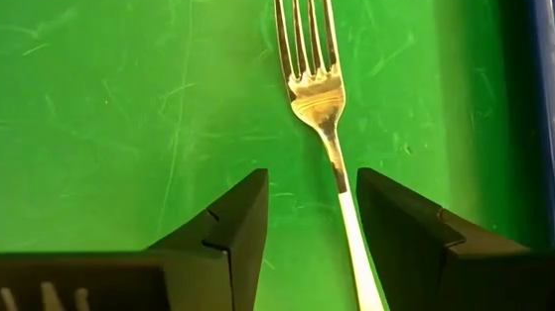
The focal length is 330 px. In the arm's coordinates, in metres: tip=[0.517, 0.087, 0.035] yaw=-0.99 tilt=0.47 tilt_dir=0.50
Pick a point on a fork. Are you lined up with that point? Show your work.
Fork: pixel (317, 103)
Going straight down, the gripper lands at: (313, 181)
Gap right in the picture ≈ 0.002 m
Gap up in the picture ≈ 0.034 m
Picture right, in the arm's axes = (cos(yaw), sin(yaw)) = (cos(-0.99), sin(-0.99)) = (0.549, -0.836)
Picture up, in the arm's axes = (-sin(yaw), cos(yaw)) = (0.836, 0.549)
Move = gap right · picture right + gap up · picture up = 0.002 · (0.549, -0.836) + 0.034 · (0.836, 0.549) = (0.030, 0.017) m
Goal = tip + move = (0.517, 0.087) + (0.030, 0.017) = (0.547, 0.104) m
Distance to move = √(0.030² + 0.017²) = 0.034 m
Lined up (within 0.02 m)? 0.034 ≥ 0.02, so no
